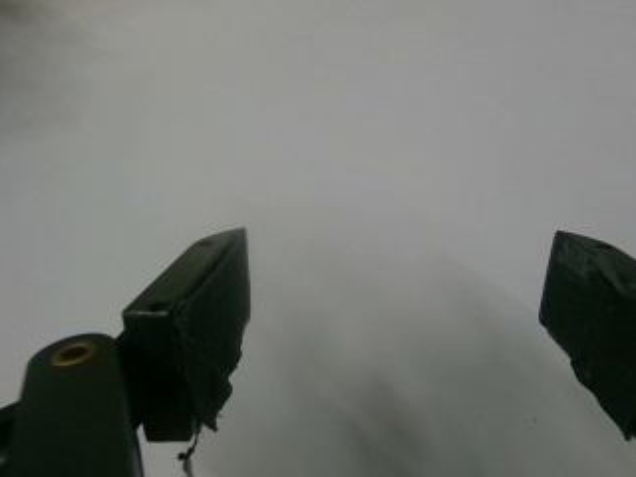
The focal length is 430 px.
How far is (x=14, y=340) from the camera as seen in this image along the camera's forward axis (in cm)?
16.4

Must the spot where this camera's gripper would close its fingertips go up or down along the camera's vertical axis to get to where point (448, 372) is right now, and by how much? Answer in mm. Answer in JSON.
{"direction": "down", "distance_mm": 40}

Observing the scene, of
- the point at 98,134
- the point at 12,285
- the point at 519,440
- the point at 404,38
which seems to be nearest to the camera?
the point at 519,440

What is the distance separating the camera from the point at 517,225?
180 millimetres

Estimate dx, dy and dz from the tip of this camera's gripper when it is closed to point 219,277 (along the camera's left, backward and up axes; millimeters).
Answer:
(36, 28, -1)

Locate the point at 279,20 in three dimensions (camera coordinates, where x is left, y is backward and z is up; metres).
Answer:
(0.025, -0.288, 0.144)

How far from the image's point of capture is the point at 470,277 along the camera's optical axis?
16.7 centimetres

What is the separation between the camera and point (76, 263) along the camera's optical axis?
18.2cm

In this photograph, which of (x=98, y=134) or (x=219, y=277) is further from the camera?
(x=98, y=134)

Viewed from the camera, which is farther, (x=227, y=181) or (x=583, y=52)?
(x=583, y=52)

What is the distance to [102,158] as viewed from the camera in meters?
0.218

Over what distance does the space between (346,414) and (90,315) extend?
0.102 m

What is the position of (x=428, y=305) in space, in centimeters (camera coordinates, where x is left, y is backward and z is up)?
(-4.2, -16.1, -2.5)

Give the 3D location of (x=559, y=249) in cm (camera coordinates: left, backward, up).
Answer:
(-5.1, -8.7, -0.2)

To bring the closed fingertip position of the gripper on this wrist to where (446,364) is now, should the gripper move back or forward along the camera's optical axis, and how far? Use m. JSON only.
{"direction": "forward", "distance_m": 0.036}

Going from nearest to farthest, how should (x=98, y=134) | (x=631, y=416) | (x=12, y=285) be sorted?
1. (x=631, y=416)
2. (x=12, y=285)
3. (x=98, y=134)

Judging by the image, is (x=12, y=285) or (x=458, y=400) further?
(x=12, y=285)

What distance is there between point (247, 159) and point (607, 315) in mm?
171

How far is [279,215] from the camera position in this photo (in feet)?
0.626

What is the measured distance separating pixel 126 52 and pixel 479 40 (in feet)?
0.721

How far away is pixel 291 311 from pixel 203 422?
9.0 centimetres

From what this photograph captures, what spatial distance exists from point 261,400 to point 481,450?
0.072 metres

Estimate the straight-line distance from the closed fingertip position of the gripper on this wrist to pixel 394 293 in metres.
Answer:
0.057

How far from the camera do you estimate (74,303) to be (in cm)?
17.1

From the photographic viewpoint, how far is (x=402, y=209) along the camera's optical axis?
0.619 ft

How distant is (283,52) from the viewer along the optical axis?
26.5cm

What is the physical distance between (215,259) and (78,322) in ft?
0.358
